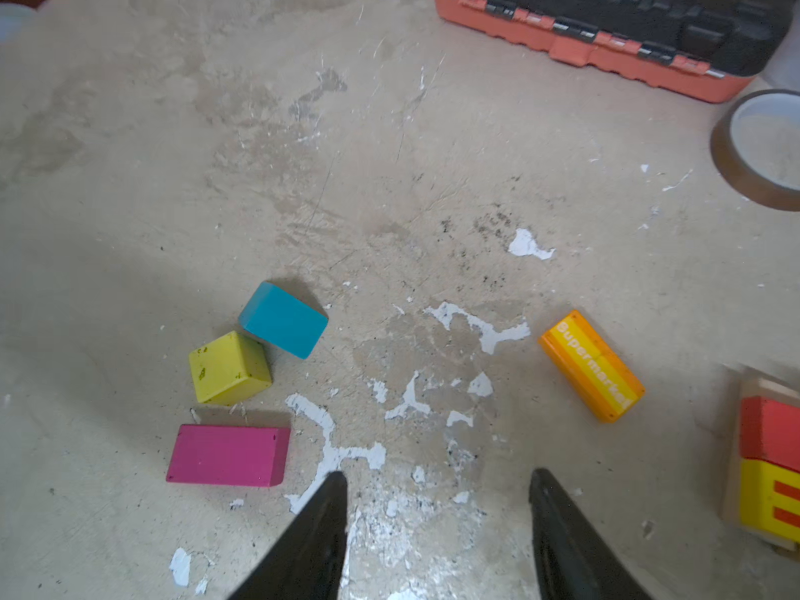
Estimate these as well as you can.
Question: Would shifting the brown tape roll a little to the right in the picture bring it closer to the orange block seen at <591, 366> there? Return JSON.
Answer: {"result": "no"}

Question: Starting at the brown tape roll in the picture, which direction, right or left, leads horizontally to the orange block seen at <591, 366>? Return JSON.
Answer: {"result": "left"}

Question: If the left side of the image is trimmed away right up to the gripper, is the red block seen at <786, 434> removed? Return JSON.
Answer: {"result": "no"}

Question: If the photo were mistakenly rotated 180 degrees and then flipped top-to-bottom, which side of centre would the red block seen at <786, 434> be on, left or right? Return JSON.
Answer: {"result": "left"}

